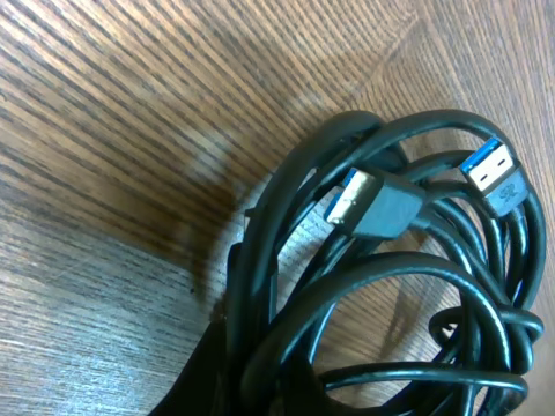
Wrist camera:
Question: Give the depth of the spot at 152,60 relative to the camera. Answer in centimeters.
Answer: About 7.7 centimeters

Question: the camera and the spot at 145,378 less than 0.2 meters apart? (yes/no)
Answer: Yes

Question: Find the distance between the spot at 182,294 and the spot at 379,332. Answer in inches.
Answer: About 4.5 inches

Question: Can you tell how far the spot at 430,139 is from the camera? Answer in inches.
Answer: About 5.6 inches

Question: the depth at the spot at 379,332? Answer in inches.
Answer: About 7.2 inches

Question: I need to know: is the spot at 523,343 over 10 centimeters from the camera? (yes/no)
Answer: Yes

